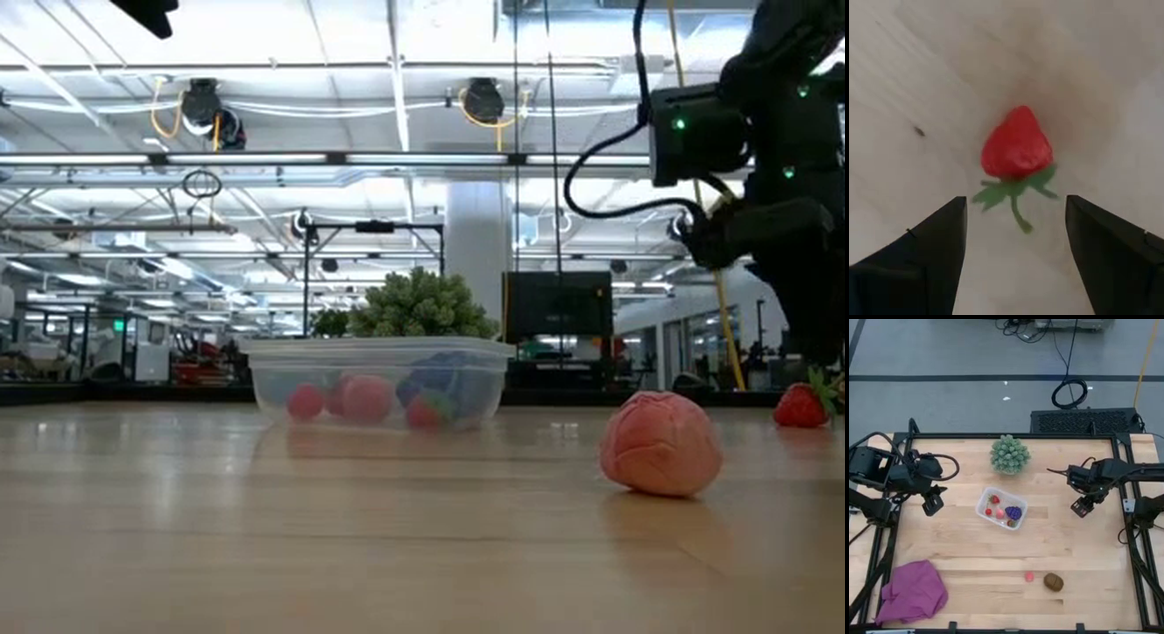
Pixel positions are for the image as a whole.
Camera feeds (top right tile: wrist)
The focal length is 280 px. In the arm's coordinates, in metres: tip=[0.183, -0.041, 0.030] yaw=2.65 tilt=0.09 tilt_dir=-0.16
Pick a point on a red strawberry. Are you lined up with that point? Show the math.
Red strawberry: pixel (1013, 145)
Going straight down, the gripper lands at: (1015, 185)
Error right in the image ≈ -0.002 m
Error up in the image ≈ 0.018 m
Image right, in the arm's axes = (cos(yaw), sin(yaw)) = (cos(2.65), sin(2.65)) = (-0.882, 0.472)
Image up, in the arm's axes = (-sin(yaw), cos(yaw)) = (-0.472, -0.882)
Move = error right · image right + error up · image up = -0.002 · (-0.882, 0.472) + 0.018 · (-0.472, -0.882) = (-0.007, -0.017) m
Goal = tip + move = (0.183, -0.041) + (-0.007, -0.017) = (0.176, -0.058) m
Length of the move = √((-0.007)² + (-0.017)²) = 0.018 m
Lined up (within 0.02 m)? 0.018 < 0.02, so yes
